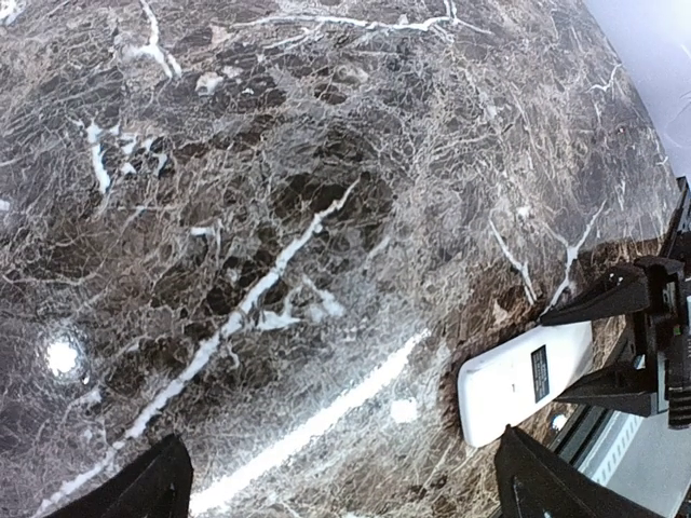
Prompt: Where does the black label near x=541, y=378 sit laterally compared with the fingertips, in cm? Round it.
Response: Right 13 centimetres.

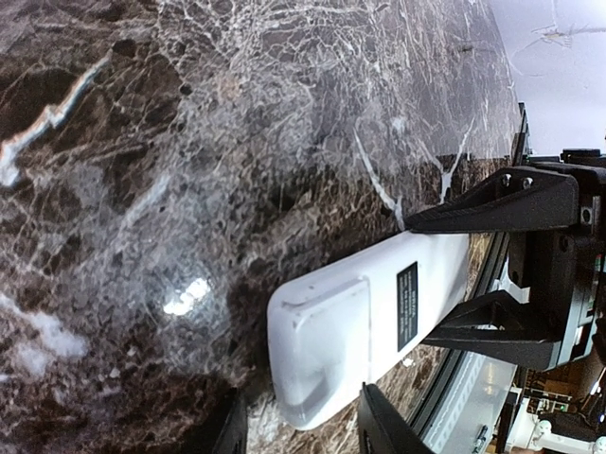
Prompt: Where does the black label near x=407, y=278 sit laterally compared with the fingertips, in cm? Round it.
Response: Right 4 centimetres.

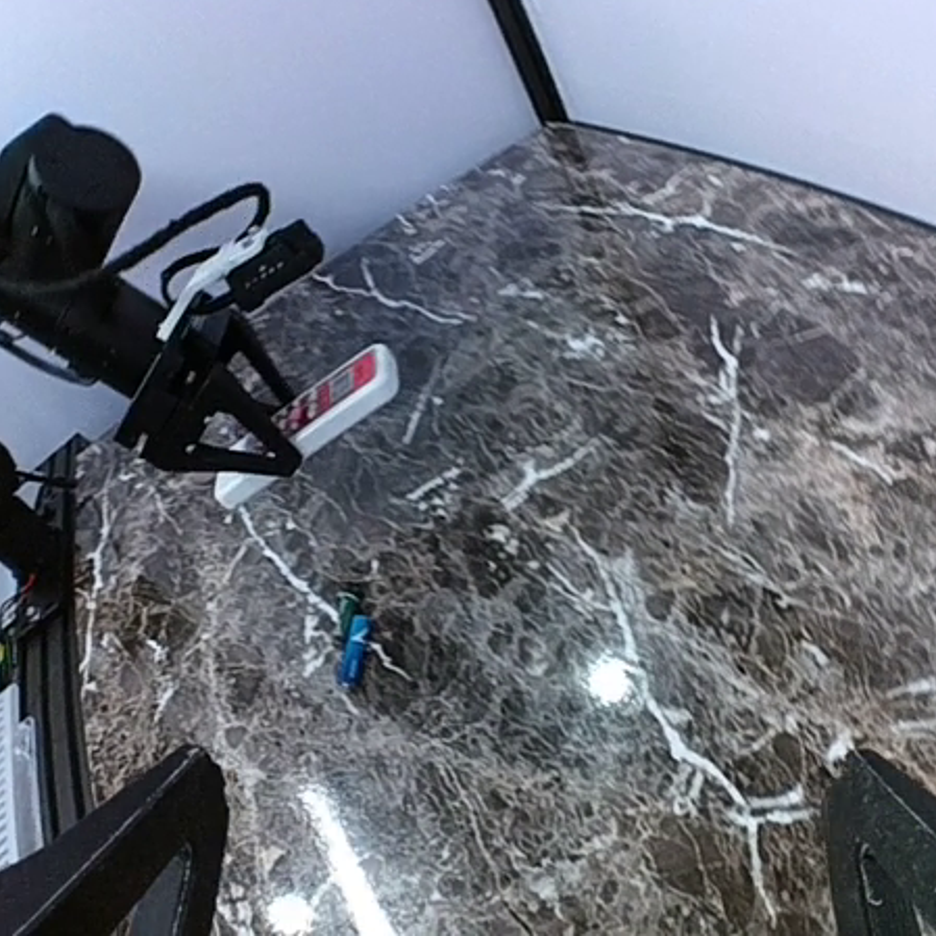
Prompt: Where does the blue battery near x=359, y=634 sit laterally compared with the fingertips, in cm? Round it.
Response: Left 10 centimetres.

